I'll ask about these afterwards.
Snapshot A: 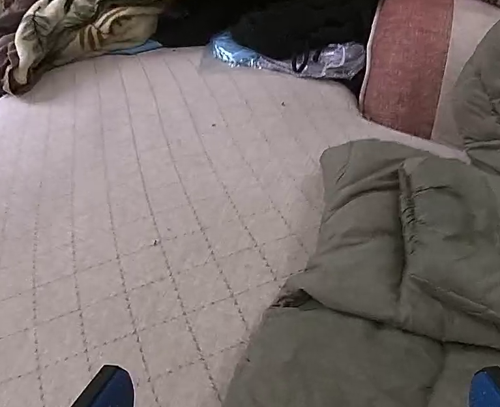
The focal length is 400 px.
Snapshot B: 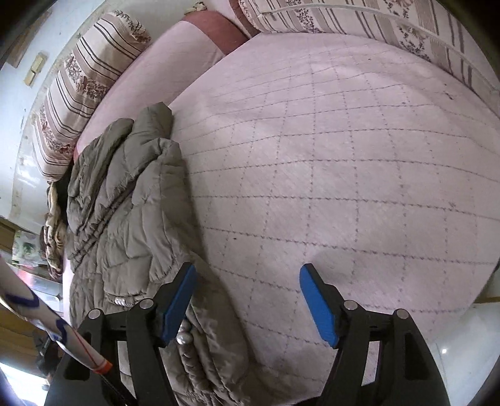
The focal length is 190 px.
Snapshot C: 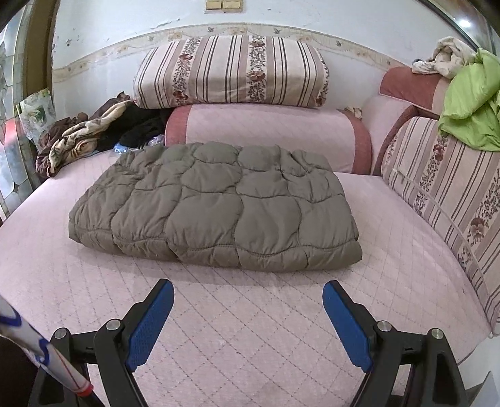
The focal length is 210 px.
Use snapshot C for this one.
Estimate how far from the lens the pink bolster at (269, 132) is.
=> 28.0 inches.
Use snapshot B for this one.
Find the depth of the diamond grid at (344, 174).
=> 5.3 inches.
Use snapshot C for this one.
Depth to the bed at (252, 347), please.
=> 8.3 inches.
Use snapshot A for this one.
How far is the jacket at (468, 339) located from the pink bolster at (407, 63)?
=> 16.4 inches.
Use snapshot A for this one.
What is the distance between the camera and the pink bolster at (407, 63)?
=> 19.7 inches.
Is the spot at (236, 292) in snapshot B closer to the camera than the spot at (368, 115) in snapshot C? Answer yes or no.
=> Yes.
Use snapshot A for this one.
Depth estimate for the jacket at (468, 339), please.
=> 7.9 inches.
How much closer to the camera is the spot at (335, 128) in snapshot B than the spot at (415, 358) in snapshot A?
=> 1.6 inches.
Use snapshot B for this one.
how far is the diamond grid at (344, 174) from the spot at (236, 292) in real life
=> 5.0 inches.
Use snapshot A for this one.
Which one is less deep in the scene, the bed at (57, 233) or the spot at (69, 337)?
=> The spot at (69, 337).
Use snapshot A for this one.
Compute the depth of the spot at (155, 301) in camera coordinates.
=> 10.3 inches.
